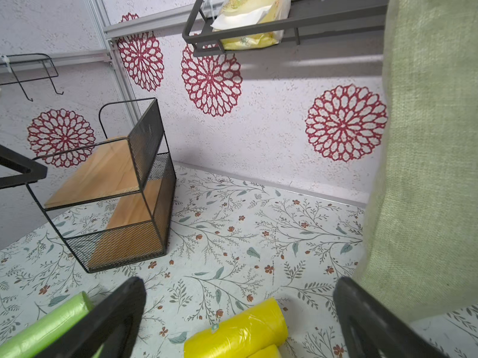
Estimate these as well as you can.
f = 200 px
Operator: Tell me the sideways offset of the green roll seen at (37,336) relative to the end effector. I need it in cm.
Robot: Left: 29.4 centimeters
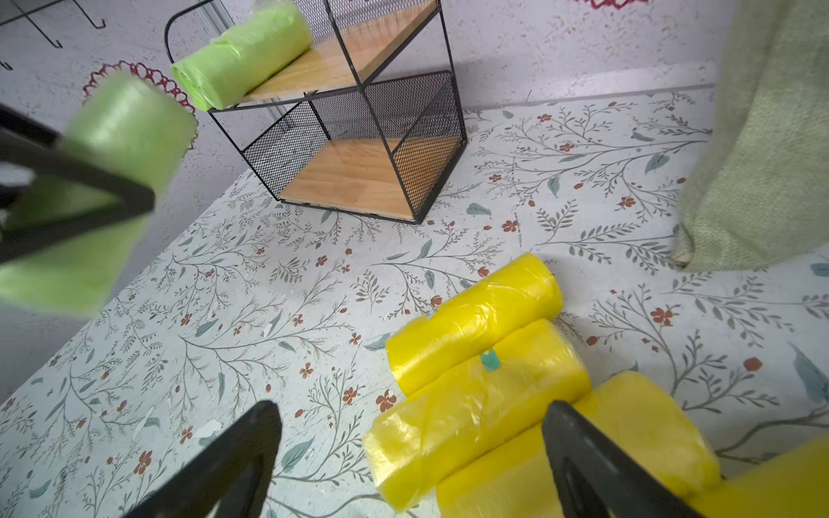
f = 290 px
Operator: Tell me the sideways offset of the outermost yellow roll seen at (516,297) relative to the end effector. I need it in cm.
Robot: Right: 7.6 centimeters
